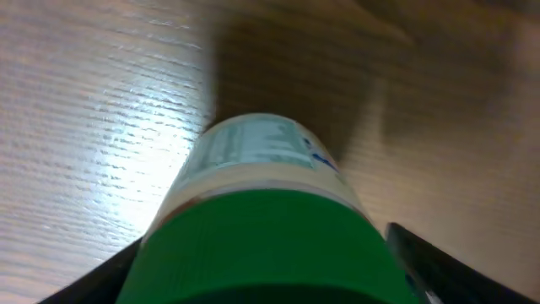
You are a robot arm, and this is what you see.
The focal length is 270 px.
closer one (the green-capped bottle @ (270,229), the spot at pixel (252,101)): The green-capped bottle @ (270,229).
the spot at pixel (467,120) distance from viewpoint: 12 cm.
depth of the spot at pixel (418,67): 11 cm.
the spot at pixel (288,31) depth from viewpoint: 10 cm.
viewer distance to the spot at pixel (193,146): 12 cm.
